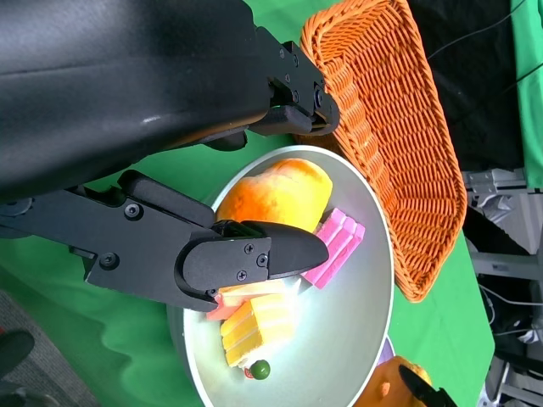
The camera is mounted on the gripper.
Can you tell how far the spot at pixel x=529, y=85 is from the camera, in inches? 30.0
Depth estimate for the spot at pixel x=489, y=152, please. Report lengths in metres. 0.893
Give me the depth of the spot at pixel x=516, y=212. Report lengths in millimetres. 2277
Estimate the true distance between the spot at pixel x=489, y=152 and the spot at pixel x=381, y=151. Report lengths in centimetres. 65.2
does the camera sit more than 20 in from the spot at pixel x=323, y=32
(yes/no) no
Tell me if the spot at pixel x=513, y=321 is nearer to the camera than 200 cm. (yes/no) yes
